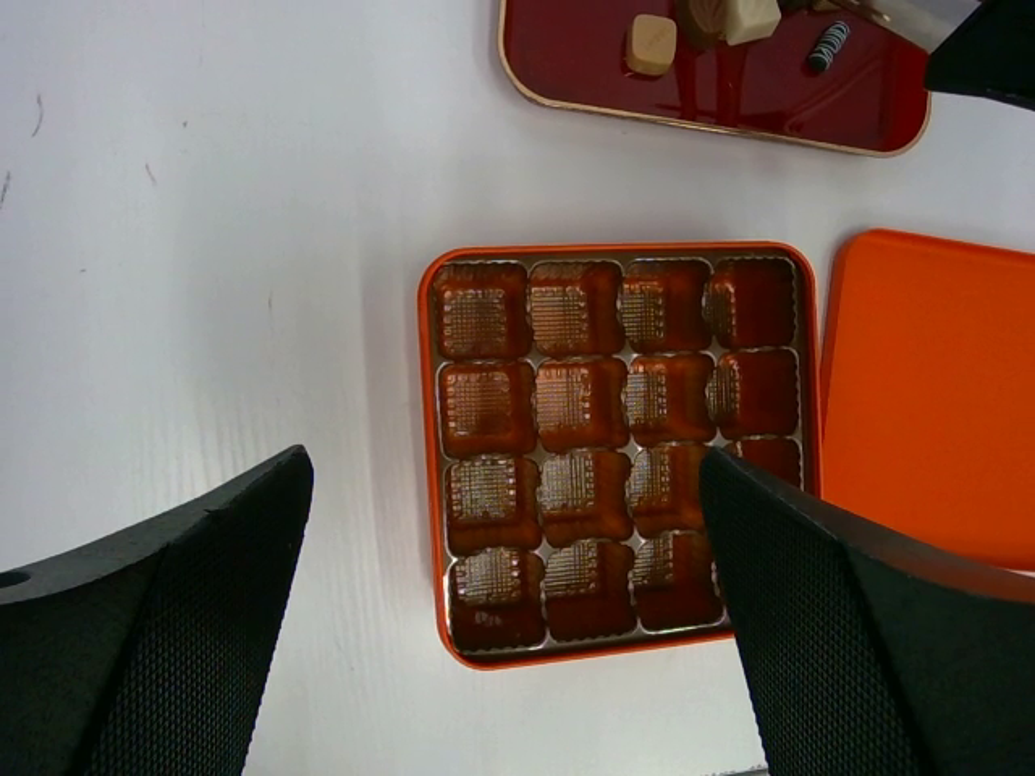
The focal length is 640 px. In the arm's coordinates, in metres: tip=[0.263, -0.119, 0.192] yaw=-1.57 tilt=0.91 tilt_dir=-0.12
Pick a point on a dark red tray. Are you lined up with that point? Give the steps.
Dark red tray: at (561, 47)
Spot straight below the gripper: (455, 439)
Offset right in the picture ~ 0.053 m
Offset up in the picture ~ 0.199 m
Picture right, in the arm's axes = (cos(yaw), sin(yaw)) = (cos(-1.57), sin(-1.57)) = (0.001, -1.000)
Picture up, in the arm's axes = (-sin(yaw), cos(yaw)) = (1.000, 0.001)
Move = offset right * picture right + offset up * picture up = 0.053 * (0.001, -1.000) + 0.199 * (1.000, 0.001) = (0.199, -0.053) m
New position = tip + move = (0.263, -0.119) + (0.199, -0.053) = (0.462, -0.172) m
Distance to move = sqrt(0.199**2 + (-0.053)**2) = 0.206 m
Lined up (within 0.02 m)? 0.206 >= 0.02, so no
